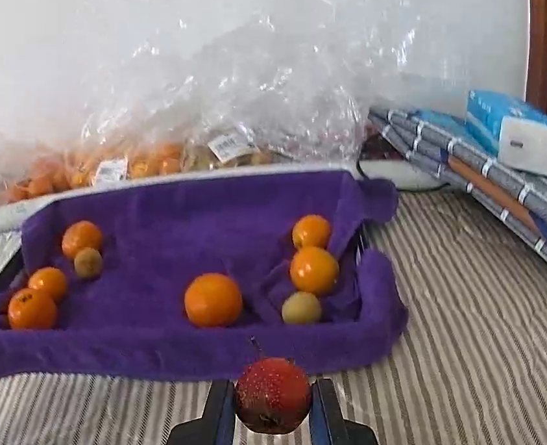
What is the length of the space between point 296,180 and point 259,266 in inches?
4.18

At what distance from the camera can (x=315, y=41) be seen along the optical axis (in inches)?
15.34

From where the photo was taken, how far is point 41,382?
0.804 feet

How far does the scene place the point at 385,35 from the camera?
0.37 metres

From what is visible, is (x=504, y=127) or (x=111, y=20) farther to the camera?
(x=111, y=20)

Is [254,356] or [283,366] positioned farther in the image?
[254,356]

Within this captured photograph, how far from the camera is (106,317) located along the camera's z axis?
0.948 feet

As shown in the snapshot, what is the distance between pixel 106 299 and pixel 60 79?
0.39 metres

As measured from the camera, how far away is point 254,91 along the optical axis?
1.529 ft

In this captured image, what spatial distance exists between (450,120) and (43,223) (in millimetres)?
490

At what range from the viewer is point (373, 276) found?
0.848ft

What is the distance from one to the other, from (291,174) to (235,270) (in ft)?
0.40

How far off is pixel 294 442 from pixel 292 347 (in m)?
0.06

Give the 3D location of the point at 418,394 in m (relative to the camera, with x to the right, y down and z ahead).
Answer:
(0.089, 0.101, 0.213)

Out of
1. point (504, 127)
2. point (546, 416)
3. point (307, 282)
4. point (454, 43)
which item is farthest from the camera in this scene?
point (454, 43)

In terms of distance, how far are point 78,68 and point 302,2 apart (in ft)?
1.09

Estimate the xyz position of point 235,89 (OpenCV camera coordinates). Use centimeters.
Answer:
(-4.6, -16.4, 47.4)

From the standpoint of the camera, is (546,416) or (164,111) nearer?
(546,416)

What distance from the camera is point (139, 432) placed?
0.684 ft

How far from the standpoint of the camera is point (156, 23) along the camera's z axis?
1.580ft

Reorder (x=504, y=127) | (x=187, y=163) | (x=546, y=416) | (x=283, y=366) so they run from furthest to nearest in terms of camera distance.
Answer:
1. (x=187, y=163)
2. (x=504, y=127)
3. (x=546, y=416)
4. (x=283, y=366)

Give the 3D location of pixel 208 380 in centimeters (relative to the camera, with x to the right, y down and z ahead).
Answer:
(-4.1, 9.9, 23.6)

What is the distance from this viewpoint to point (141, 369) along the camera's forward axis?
0.773ft
